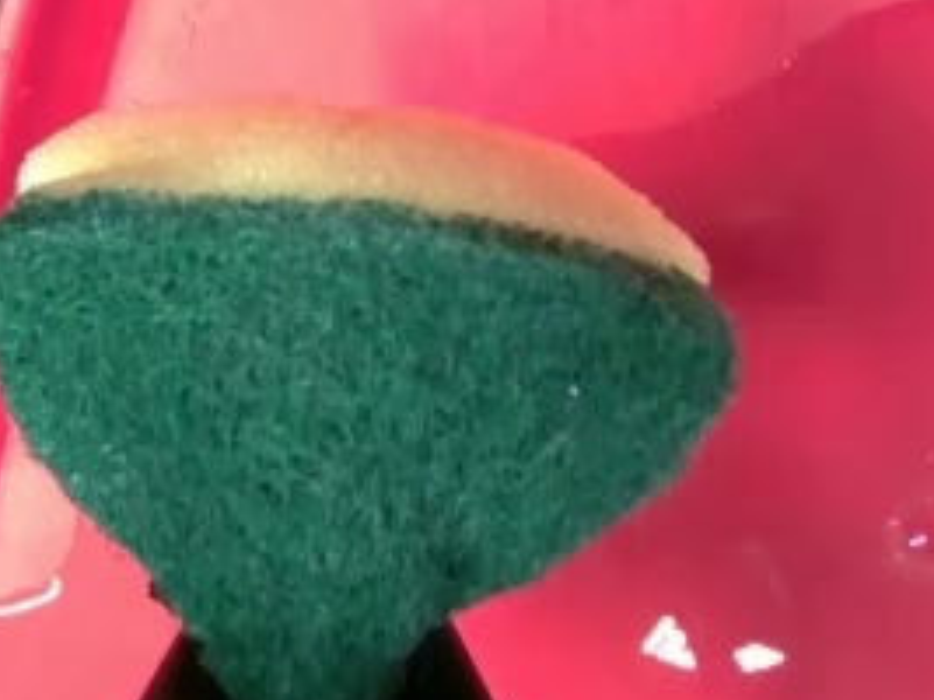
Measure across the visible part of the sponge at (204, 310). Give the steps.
Real size ≈ 4.6 cm
Edges: (29, 162), (527, 582)
Size in the image = sqrt((527 - 29)^2 + (582 - 162)^2) = 651 px
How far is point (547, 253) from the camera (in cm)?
7.3
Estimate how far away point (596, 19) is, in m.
0.151
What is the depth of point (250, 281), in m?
0.070
